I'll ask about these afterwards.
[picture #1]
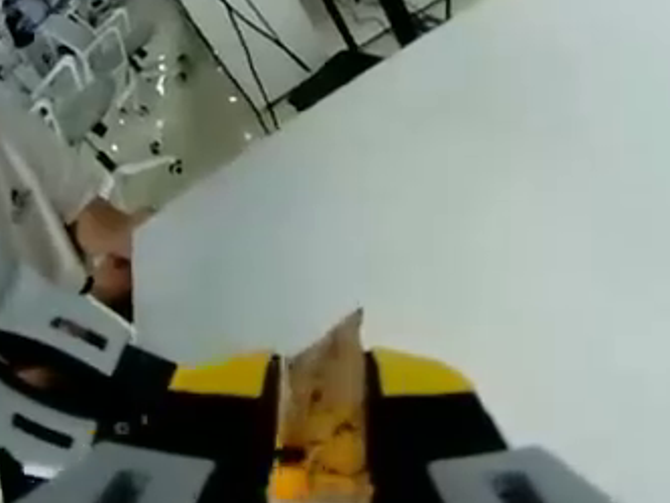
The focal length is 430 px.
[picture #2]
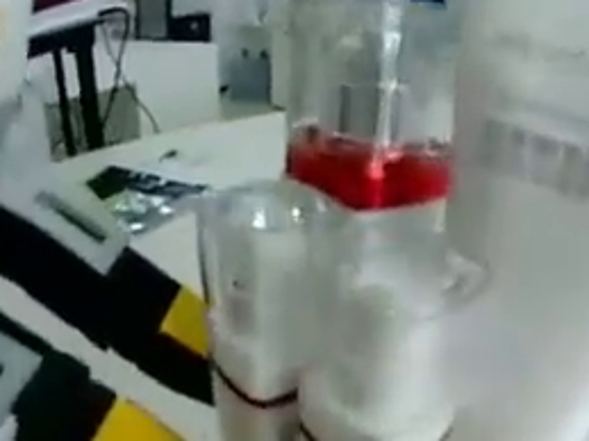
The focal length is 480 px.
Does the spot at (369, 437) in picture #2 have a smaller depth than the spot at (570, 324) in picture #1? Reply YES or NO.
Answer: YES
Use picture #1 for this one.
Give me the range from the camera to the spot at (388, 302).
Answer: 175 mm
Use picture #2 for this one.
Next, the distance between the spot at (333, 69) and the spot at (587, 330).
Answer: 79 mm
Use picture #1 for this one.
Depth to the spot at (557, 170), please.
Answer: 168 mm
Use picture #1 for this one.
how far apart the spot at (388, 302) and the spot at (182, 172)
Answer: 1841 mm
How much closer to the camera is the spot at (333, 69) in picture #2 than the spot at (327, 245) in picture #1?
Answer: 95 mm
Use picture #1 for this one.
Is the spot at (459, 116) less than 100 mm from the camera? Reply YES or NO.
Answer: NO
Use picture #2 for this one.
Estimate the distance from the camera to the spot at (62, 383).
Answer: 107 mm
